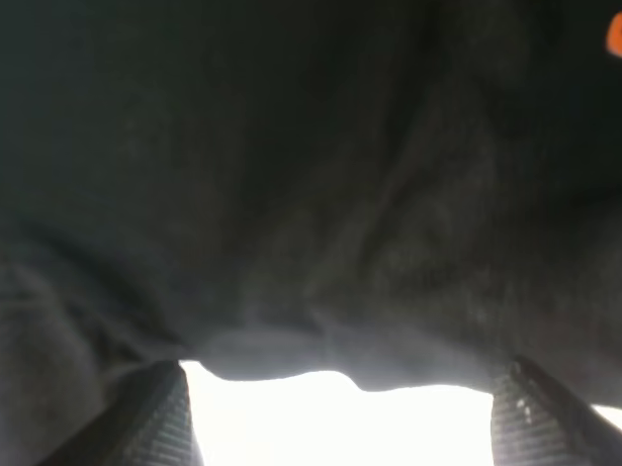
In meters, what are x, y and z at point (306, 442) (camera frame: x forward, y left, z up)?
(0.182, 0.001, -0.061)

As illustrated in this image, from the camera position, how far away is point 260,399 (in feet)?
0.59

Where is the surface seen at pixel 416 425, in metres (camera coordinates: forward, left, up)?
(0.172, -0.029, -0.053)

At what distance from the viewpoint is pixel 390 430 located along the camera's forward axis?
174 millimetres

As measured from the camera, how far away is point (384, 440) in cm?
17.6

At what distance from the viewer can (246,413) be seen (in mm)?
183

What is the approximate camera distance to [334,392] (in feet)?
0.57

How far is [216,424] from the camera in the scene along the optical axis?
18.6 centimetres

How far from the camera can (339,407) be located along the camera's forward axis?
17.5 cm

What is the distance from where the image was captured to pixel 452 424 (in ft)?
0.55

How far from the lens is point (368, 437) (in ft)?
0.58
